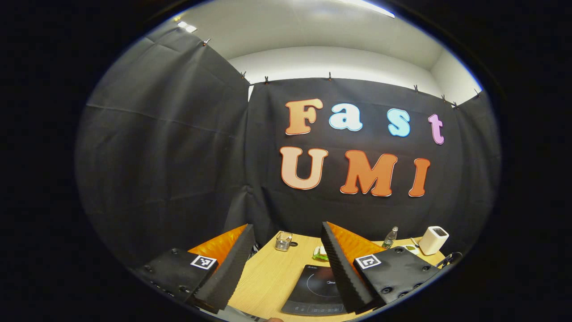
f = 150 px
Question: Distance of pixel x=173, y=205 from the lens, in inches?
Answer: Pixel x=173, y=205 sits about 19.4 inches away.

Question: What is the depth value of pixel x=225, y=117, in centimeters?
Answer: Pixel x=225, y=117 sits about 79.9 centimeters away.

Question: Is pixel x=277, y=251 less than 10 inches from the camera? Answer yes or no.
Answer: no

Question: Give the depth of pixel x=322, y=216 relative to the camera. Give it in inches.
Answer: 32.7 inches or so.

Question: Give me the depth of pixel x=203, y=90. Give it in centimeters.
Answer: Pixel x=203, y=90 sits about 59.1 centimeters away.

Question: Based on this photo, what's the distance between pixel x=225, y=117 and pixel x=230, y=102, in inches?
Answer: Around 5.4 inches.

